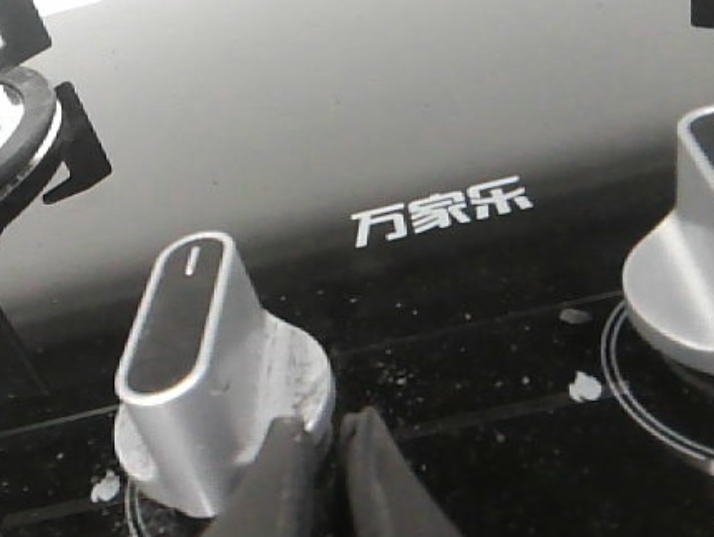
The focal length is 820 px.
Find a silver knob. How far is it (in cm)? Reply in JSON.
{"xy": [211, 368], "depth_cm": 13.2}
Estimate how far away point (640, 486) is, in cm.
14.0
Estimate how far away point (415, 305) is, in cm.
19.2
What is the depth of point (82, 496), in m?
0.173
